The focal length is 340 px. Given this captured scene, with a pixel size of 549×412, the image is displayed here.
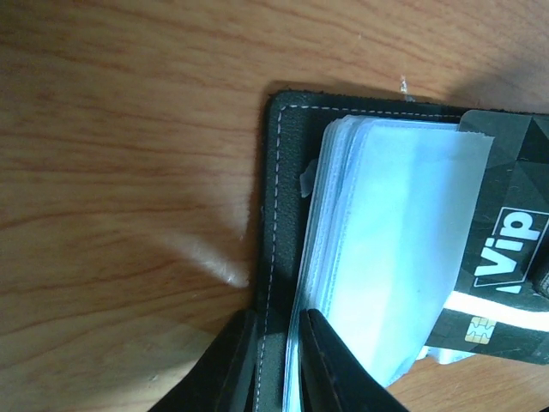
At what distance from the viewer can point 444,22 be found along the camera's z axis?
0.308 feet

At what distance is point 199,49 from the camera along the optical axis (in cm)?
6.7

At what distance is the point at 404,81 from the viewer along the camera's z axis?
94 millimetres

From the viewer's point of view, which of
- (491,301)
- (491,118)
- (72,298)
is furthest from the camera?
(491,301)

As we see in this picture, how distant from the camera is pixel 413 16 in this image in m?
0.088

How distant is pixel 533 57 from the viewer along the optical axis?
0.387ft

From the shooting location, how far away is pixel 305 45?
7.7cm

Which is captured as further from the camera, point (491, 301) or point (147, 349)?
point (491, 301)

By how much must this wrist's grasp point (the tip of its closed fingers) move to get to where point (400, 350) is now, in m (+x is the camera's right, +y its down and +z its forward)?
(0.044, 0.016, 0.024)

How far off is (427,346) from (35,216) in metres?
0.132

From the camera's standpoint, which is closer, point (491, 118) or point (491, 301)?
point (491, 118)

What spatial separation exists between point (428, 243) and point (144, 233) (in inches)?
3.23

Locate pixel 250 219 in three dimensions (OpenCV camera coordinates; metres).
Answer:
(-0.006, 0.003, 0.086)

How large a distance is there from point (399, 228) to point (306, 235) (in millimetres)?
28

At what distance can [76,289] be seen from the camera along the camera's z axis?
0.071 metres

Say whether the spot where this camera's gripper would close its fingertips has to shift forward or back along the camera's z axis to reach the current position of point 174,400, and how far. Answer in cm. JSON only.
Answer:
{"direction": "back", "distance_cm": 4.2}

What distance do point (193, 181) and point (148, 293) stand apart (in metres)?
0.029

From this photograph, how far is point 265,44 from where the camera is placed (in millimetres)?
73

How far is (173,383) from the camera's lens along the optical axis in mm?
91

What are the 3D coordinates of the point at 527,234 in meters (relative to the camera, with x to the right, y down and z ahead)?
(0.082, 0.009, 0.107)

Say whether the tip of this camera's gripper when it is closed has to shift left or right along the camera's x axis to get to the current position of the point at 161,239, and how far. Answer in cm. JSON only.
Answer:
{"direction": "left", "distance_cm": 2.6}

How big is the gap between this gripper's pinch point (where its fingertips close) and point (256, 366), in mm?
14

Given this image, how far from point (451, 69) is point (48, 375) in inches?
5.29

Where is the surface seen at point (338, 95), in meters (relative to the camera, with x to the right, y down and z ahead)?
(0.017, -0.028, 0.084)

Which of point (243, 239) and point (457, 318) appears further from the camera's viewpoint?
point (457, 318)

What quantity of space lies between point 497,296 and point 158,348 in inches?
4.44

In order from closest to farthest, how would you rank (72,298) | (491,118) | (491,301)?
(72,298) → (491,118) → (491,301)
